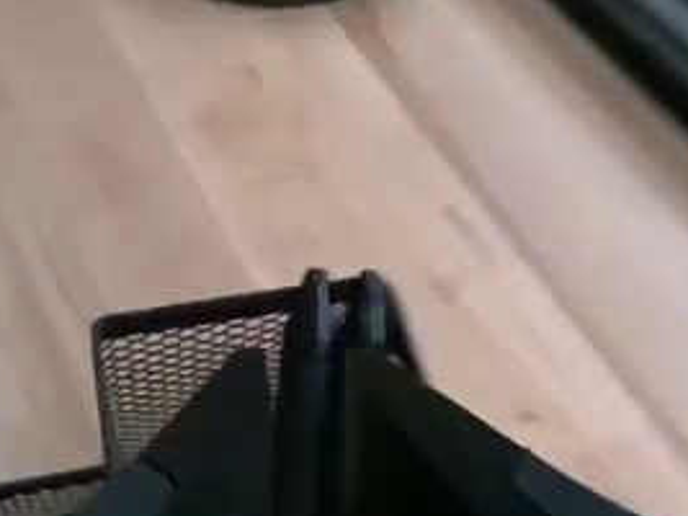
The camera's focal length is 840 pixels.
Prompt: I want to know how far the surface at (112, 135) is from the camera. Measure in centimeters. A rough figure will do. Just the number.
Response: 29

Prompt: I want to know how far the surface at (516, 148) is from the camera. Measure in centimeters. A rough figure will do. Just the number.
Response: 32

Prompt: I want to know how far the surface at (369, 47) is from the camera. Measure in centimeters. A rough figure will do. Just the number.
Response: 34

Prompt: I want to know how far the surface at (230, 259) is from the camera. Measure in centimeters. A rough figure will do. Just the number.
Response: 27

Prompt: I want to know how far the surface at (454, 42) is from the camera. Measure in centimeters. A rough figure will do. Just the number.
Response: 35

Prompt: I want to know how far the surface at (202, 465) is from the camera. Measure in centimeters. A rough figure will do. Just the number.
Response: 7

